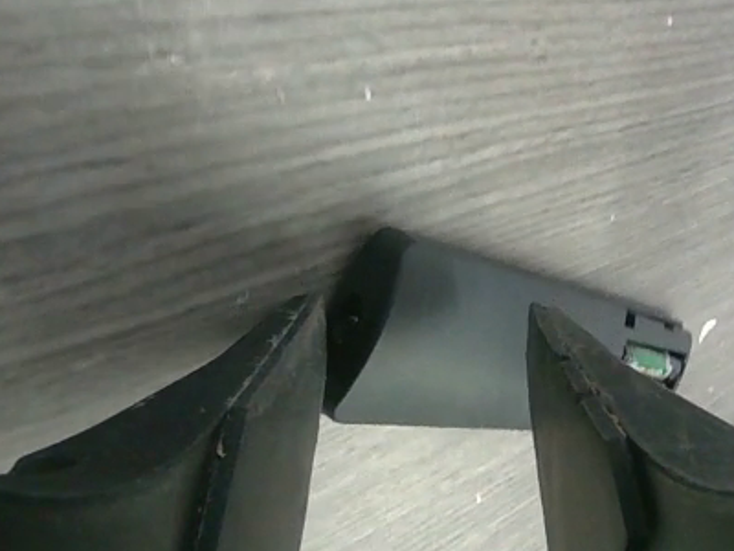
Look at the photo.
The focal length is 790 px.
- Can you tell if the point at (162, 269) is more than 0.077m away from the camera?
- Yes.
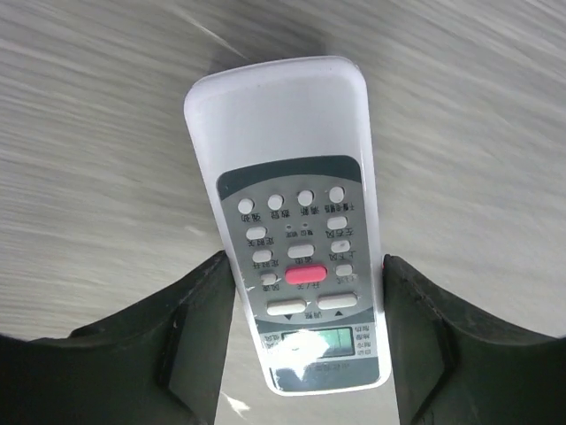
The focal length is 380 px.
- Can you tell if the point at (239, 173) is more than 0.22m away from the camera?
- No.
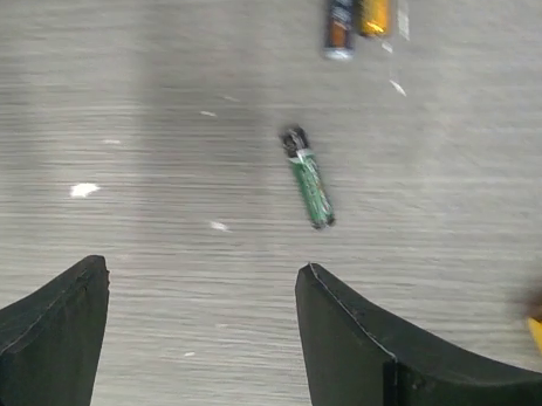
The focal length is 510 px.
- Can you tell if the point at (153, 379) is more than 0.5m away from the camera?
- No.
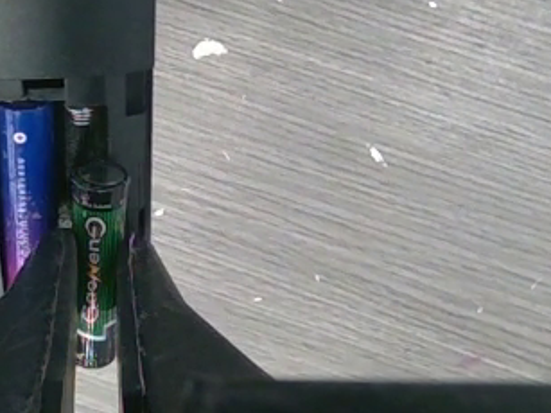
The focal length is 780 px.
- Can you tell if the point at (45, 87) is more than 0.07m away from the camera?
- Yes.
